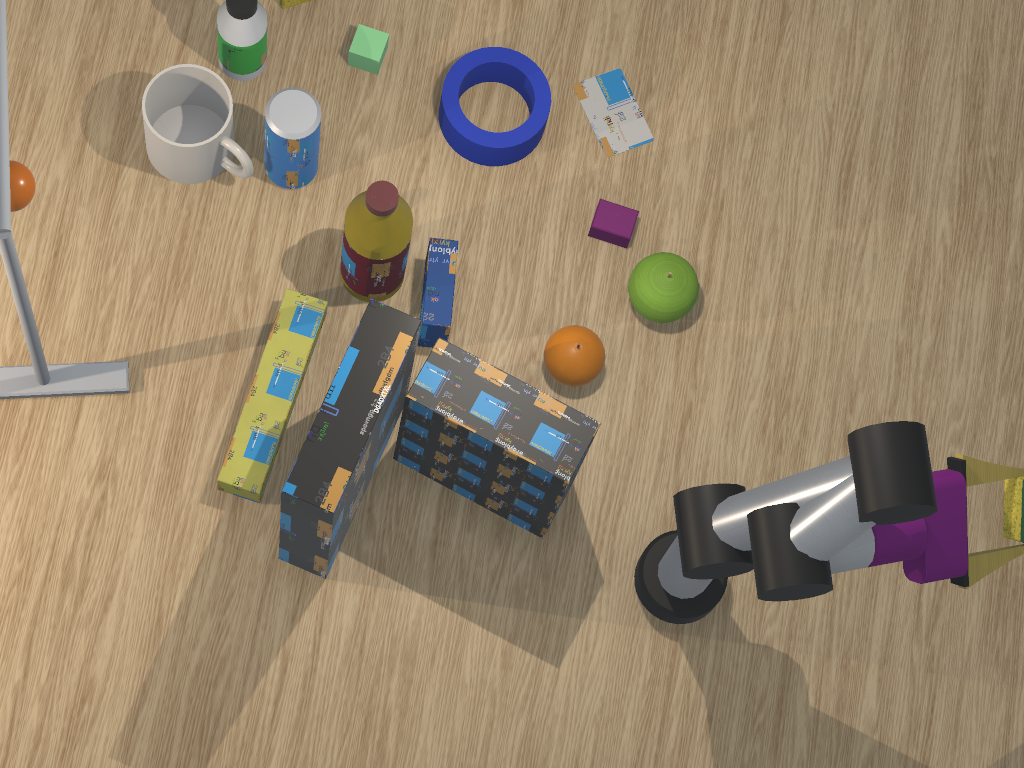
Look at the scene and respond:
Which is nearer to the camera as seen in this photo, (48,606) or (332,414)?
(332,414)

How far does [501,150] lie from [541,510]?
0.381 metres

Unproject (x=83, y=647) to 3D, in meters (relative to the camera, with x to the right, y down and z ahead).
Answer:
(-0.397, 0.244, 2.282)

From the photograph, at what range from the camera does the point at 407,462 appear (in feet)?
7.714

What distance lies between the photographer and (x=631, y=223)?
95.73 inches

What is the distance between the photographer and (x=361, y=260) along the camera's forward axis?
2.307 metres

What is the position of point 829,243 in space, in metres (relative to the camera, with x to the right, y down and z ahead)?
(0.319, -0.141, 2.477)

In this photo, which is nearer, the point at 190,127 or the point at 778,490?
the point at 778,490

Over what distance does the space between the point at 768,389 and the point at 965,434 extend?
0.657ft

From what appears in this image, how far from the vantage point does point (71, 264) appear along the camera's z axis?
239.1 centimetres

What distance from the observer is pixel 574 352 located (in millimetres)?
2358

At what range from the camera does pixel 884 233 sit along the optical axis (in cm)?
248.6

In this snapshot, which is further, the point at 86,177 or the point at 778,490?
the point at 86,177

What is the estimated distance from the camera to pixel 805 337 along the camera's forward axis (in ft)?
8.020

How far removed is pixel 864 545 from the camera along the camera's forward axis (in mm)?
2093

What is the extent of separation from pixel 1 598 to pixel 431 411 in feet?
1.494

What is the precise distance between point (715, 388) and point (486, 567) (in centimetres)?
29.2
